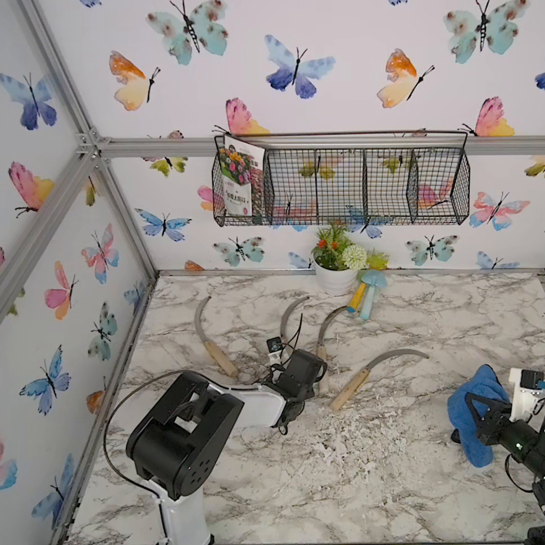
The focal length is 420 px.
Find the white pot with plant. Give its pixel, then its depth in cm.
(338, 262), 107.5 cm
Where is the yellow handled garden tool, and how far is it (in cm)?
(357, 296), 115.2 cm
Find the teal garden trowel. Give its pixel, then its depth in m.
(374, 277), 1.191 m
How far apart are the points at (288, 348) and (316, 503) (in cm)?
31.1
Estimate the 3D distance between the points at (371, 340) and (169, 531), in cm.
64.2
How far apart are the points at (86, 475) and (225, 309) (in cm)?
49.4
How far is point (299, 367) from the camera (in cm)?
78.6
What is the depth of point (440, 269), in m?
1.264
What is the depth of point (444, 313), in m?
1.138
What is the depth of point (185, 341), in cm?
108.3
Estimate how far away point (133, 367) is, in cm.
103.9
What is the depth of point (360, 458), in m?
0.890
